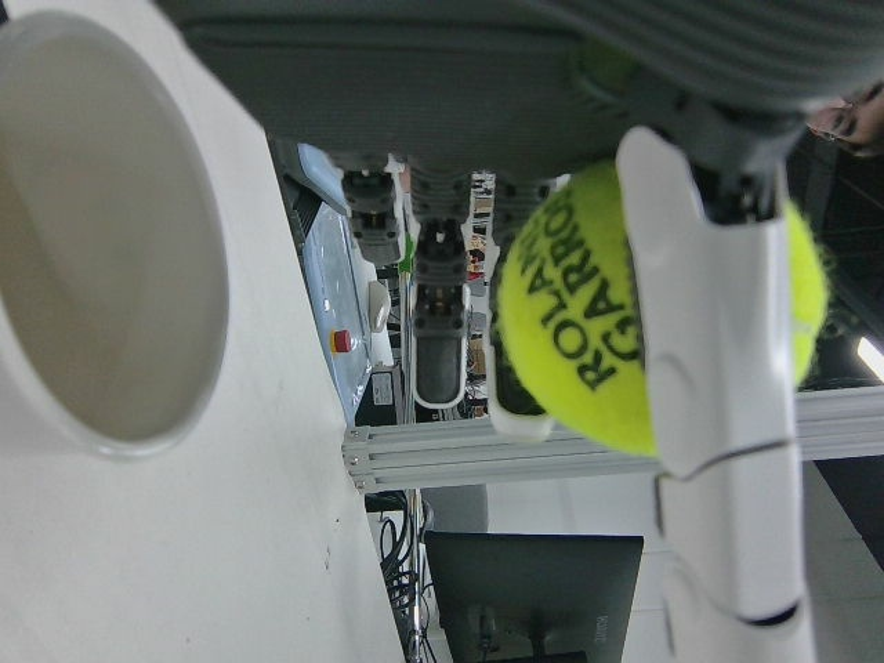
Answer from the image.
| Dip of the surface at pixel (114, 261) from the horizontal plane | 85 degrees |
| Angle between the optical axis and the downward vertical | 85 degrees |
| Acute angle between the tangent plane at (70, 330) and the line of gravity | 3 degrees |
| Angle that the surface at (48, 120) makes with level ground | 78 degrees |
